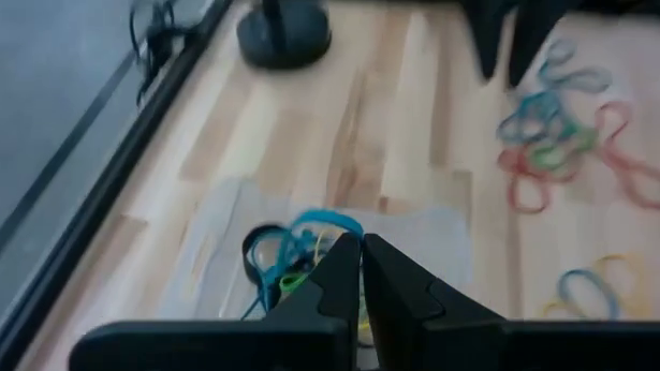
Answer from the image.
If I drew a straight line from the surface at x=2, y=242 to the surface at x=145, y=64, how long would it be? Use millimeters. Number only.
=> 1382
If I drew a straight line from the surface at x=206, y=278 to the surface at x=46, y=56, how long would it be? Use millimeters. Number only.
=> 2297
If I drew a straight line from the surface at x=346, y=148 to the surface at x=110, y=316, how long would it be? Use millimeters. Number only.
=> 277
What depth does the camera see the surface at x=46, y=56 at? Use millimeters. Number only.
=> 1905
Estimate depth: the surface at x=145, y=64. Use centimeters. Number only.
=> 48.4
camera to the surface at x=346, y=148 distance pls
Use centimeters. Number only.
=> 38.2
